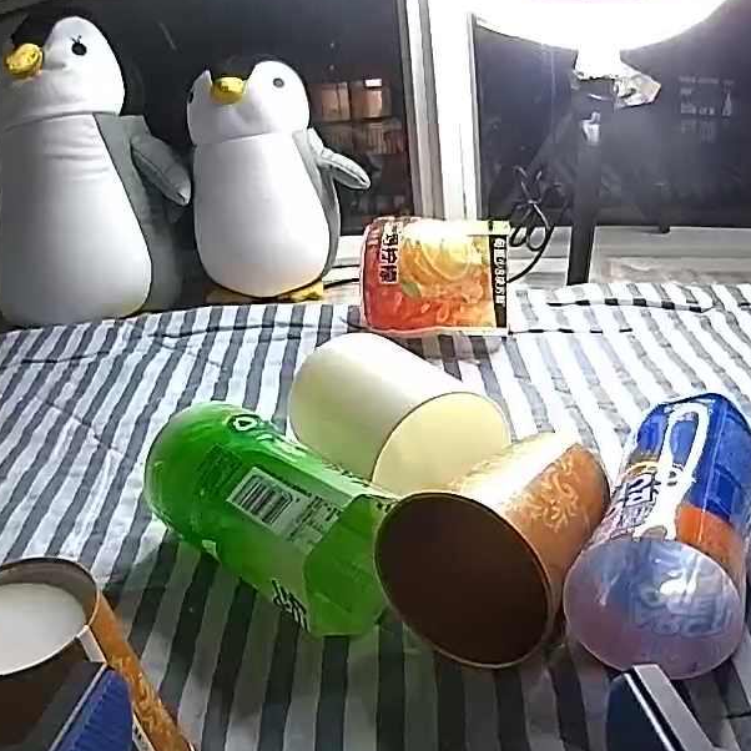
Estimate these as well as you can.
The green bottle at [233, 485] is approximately 57 mm in width.
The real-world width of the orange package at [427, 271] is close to 95 mm.
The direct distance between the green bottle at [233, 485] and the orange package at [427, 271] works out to 245 mm.
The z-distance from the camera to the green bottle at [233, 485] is 308 mm.
